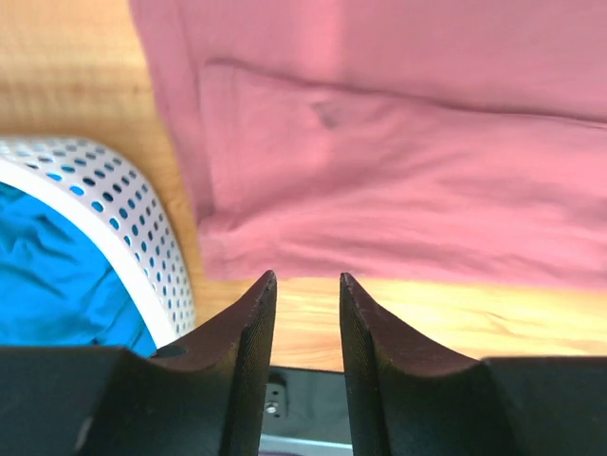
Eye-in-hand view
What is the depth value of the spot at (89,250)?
Its depth is about 23.7 centimetres.
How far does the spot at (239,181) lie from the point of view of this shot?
Close to 24.8 centimetres.
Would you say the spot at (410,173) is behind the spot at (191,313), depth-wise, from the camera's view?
No
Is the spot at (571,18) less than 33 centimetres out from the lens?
Yes
